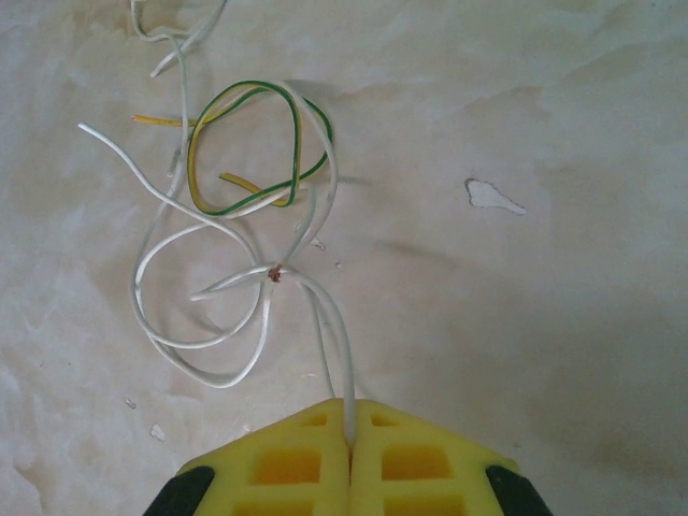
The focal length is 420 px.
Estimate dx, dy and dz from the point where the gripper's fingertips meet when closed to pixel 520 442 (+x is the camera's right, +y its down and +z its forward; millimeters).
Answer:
(39, 5, 1)

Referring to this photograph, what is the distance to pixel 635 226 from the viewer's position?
0.09 m

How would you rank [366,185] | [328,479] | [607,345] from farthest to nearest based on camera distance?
[366,185] > [607,345] > [328,479]

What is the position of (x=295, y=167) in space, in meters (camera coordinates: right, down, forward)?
(-0.015, -0.030, 0.131)

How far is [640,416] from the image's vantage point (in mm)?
87

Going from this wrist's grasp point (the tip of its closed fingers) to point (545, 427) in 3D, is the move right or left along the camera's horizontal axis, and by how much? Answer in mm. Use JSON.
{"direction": "right", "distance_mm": 44}

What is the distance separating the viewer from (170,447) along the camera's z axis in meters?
0.13

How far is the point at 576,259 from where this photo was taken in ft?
0.32

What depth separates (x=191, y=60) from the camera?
0.526 feet

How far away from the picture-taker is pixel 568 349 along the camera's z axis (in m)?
0.09

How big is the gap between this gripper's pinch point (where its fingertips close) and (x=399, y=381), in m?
0.02

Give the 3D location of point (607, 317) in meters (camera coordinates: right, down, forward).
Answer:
(0.058, 0.012, 0.092)

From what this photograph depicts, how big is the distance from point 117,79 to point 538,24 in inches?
6.37

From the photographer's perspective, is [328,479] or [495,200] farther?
[495,200]

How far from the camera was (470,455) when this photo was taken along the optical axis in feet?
0.22

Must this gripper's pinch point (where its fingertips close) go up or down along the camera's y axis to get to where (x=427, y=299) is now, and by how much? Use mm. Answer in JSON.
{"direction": "up", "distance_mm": 26}

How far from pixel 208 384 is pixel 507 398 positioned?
0.09 meters

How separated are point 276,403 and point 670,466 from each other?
0.09 m

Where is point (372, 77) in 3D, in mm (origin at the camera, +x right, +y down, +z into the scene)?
(9, -56, 127)

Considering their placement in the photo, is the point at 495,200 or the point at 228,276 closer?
the point at 495,200

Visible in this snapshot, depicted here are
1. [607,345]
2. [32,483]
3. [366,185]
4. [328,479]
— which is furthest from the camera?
[32,483]

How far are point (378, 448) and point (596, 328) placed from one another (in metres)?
0.06

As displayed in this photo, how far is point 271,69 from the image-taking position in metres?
0.14

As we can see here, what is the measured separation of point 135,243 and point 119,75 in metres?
0.08

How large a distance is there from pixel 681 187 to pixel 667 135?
0.01m

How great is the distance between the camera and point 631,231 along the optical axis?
0.306 ft

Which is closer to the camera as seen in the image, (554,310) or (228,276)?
(554,310)
